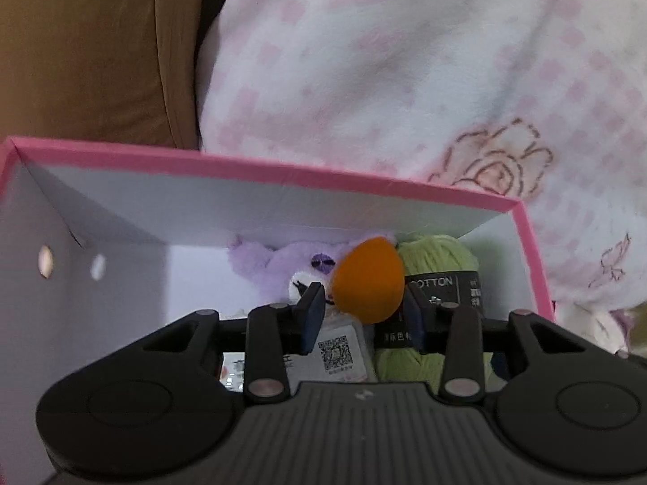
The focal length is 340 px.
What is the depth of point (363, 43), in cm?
15.0
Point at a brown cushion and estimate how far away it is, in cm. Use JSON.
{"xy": [135, 34], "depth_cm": 11.7}
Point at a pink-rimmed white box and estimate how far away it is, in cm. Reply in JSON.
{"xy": [135, 226], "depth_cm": 16.2}
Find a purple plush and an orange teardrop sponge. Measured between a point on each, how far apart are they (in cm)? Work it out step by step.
Purple plush: at (282, 272), depth: about 19.2 cm
Orange teardrop sponge: at (367, 285), depth: about 16.8 cm
Gap in the image plane: about 5.0 cm
Depth gap = 19.2 - 16.8 = 2.4 cm
Distance = sqrt(gap in the image plane^2 + depth gap^2) = sqrt(5.0^2 + 2.4^2) = 5.5 cm
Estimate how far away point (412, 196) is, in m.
0.17
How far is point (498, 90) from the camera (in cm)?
17.2
